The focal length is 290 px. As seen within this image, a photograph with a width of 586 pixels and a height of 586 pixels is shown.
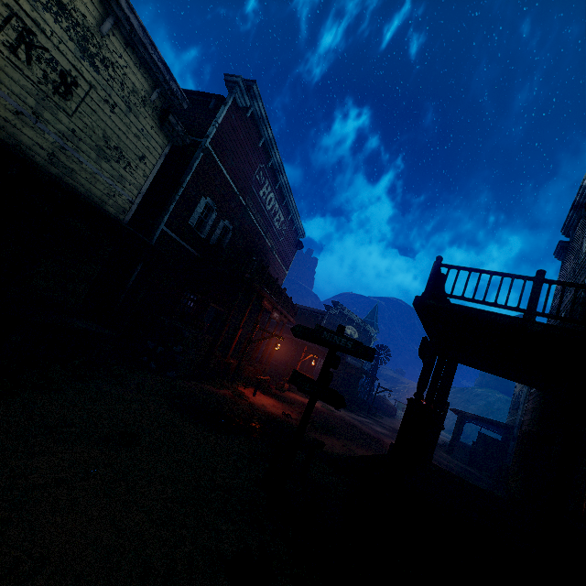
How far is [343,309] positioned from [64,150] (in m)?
25.7

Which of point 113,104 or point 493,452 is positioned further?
point 493,452

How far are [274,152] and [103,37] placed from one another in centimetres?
1045

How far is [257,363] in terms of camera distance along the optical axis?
19.4 metres

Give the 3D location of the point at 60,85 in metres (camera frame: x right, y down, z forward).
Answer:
(-5.54, -4.95, 6.99)

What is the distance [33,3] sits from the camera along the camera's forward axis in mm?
6109

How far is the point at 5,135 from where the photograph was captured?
6398 millimetres

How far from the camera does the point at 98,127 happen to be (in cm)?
808

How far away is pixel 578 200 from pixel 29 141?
18.5 metres

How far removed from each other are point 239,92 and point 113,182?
717 centimetres

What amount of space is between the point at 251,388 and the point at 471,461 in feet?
67.6

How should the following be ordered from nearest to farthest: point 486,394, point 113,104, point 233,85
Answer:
point 113,104 → point 233,85 → point 486,394

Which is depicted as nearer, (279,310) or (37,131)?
(37,131)

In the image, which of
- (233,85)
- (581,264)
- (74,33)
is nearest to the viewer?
(74,33)

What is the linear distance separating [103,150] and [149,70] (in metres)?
2.82

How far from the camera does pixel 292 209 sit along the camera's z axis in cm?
2261

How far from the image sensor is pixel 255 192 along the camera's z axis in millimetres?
17156

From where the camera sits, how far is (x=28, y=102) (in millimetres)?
6570

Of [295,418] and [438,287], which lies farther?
[295,418]

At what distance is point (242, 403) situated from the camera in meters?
11.5

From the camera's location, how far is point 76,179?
26.2 feet

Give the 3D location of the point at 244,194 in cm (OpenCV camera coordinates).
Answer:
(-269, -540, 1608)

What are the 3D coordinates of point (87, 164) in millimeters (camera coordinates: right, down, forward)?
(-5689, -3561, 8109)
